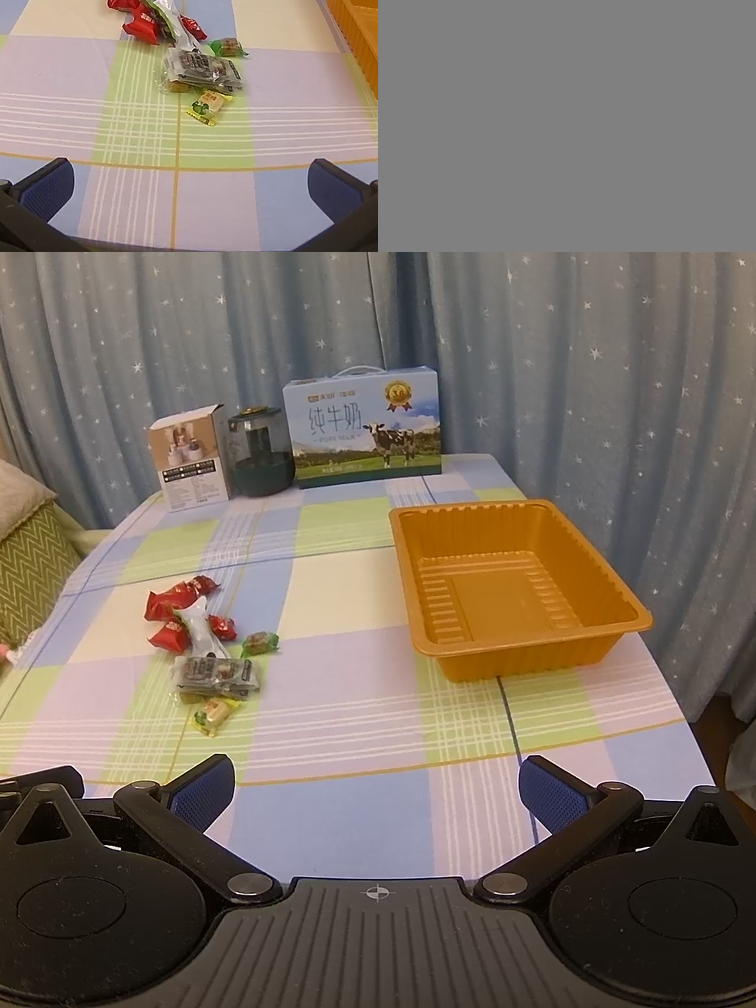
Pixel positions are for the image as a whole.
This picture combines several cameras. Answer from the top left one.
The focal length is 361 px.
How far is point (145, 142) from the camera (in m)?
0.316
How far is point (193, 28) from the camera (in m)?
0.412
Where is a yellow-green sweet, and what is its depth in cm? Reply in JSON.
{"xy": [209, 105], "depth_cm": 34.2}
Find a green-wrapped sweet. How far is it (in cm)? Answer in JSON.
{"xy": [226, 47], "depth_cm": 40.7}
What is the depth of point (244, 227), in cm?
27.0
